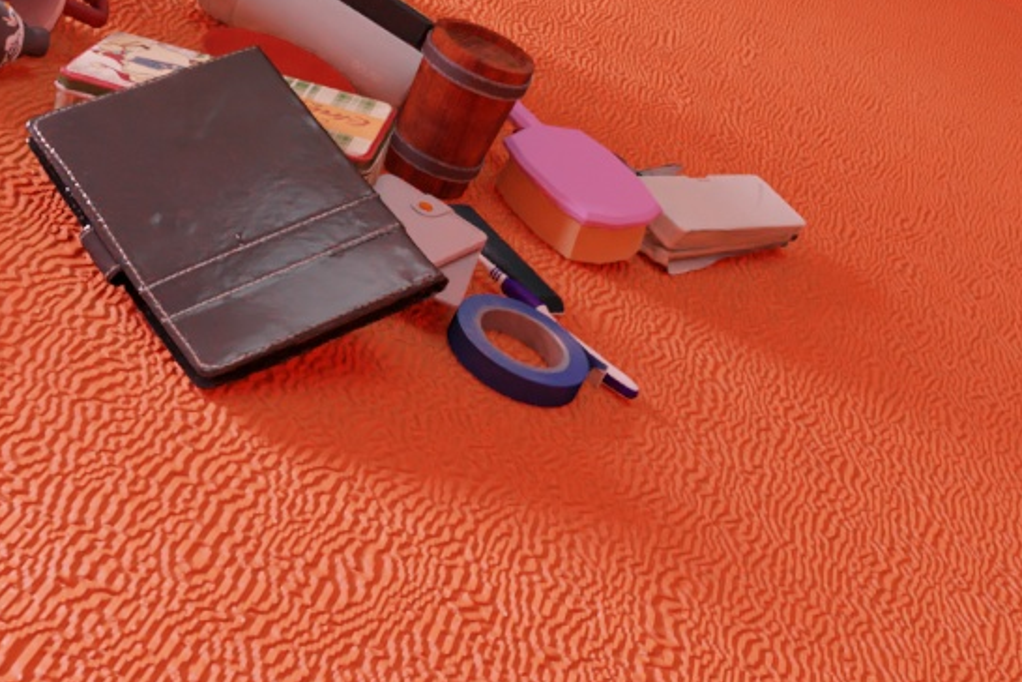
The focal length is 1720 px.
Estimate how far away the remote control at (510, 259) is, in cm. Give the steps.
Edge pixels: (452, 204), (559, 314)
Real size across the view: about 10.5 cm
Size in the image = sqrt((559 - 452)^2 + (314 - 204)^2) = 153 px
Distance from the camera = focal length * real size / size in the image = 1720 * 10.5 / 153 = 118.0 cm
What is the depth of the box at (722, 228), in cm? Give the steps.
Edge pixels: (649, 225), (805, 224)
Real size across the view: about 12.4 cm
Size in the image = sqrt((805 - 649)^2 + (225 - 224)^2) = 156 px
Distance from the camera = focal length * real size / size in the image = 1720 * 12.4 / 156 = 136.7 cm
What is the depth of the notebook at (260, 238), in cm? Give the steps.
Edge pixels: (30, 125), (442, 283)
Real size across the view: about 25.1 cm
Size in the image = sqrt((442 - 30)^2 + (283 - 125)^2) = 441 px
Distance from the camera = focal length * real size / size in the image = 1720 * 25.1 / 441 = 97.9 cm
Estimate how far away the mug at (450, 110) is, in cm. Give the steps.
Edge pixels: (493, 30), (414, 186)
Real size across the view: about 12.8 cm
Size in the image = sqrt((493 - 414)^2 + (186 - 30)^2) = 175 px
Distance from the camera = focal length * real size / size in the image = 1720 * 12.8 / 175 = 125.8 cm
